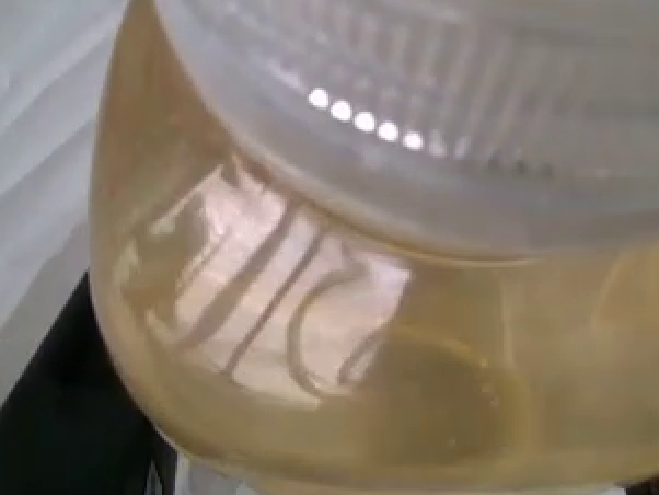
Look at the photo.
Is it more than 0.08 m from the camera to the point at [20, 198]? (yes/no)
yes
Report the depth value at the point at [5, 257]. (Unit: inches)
7.7 in
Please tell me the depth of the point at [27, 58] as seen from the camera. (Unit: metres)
0.175 m
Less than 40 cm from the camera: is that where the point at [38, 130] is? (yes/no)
yes
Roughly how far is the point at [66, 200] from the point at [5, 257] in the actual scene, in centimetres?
2.3 cm
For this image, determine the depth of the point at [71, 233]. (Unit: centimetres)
21.0 cm
